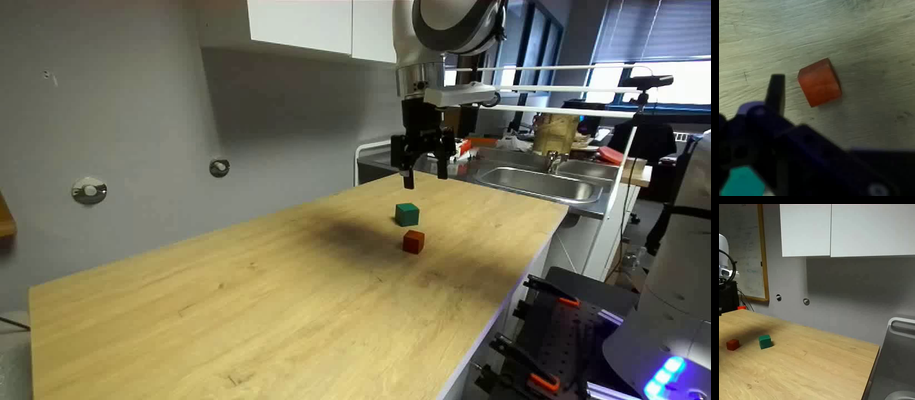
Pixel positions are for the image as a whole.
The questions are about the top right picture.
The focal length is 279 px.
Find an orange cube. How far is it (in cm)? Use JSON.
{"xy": [820, 84], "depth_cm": 30.3}
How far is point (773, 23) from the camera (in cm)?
33.9
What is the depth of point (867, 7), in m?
0.328
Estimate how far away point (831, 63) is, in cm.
33.8
